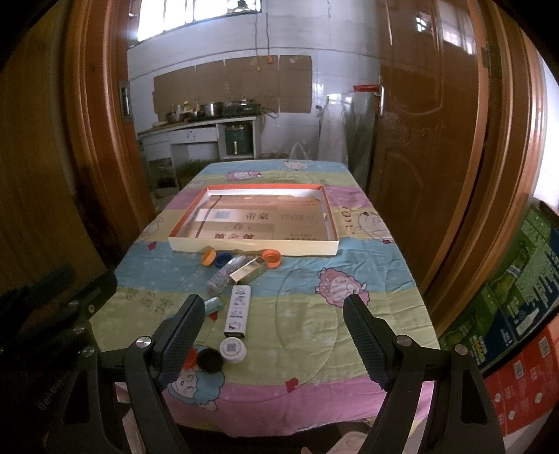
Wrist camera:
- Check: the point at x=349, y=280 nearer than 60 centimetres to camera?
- yes
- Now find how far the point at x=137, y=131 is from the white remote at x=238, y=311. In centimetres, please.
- around 283.8 centimetres
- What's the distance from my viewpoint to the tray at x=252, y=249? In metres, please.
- around 0.351 metres
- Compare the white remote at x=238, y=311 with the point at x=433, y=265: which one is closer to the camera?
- the white remote at x=238, y=311
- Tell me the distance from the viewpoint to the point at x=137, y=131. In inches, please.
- around 80.5 inches
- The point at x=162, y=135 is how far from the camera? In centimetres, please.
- around 165.9 centimetres
